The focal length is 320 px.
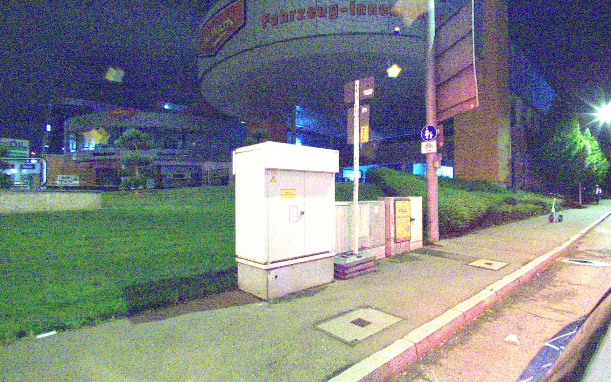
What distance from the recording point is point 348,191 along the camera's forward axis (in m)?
13.3

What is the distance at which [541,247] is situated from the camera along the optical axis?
739 cm

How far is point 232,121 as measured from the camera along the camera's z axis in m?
54.0

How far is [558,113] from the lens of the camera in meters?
29.5

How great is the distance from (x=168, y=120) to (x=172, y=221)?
46.4 metres

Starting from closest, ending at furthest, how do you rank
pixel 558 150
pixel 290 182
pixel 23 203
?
1. pixel 290 182
2. pixel 23 203
3. pixel 558 150

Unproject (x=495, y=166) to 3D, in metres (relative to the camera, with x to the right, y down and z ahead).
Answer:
(14.77, -1.52, 23.98)

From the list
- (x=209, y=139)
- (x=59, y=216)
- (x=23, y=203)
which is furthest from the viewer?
(x=209, y=139)

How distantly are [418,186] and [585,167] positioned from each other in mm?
25588

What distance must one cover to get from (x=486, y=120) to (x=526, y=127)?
14379 mm

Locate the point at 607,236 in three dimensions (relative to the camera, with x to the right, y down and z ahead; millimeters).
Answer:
(9606, 1476, 9901)

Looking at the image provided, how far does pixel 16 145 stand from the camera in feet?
162

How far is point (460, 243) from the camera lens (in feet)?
25.4

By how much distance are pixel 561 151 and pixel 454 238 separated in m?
27.8

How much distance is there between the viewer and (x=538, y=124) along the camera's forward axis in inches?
1579

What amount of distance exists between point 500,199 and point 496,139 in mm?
11324

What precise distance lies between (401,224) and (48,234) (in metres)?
6.42

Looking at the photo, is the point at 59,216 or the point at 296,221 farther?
the point at 59,216

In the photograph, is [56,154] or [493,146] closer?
[493,146]

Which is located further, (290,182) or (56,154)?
(56,154)

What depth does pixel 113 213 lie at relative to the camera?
21.4 ft

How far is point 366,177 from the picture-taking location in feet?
61.7

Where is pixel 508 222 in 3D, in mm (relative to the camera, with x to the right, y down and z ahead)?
(8405, 1352, 12845)
